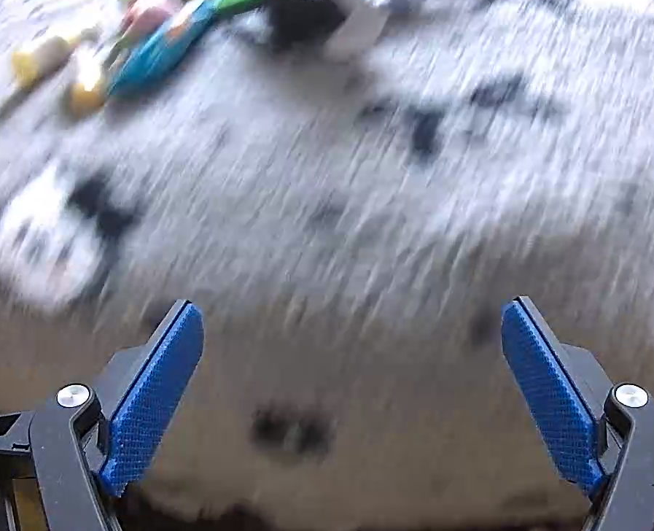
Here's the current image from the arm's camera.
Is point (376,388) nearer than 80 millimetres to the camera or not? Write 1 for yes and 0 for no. 0
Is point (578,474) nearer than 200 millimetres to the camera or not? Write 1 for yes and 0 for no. 1
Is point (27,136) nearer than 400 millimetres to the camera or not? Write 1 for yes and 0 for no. 1
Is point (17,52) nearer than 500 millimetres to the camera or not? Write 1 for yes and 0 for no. 1
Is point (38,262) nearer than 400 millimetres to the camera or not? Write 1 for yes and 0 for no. 1
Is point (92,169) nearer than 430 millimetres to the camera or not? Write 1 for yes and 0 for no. 1
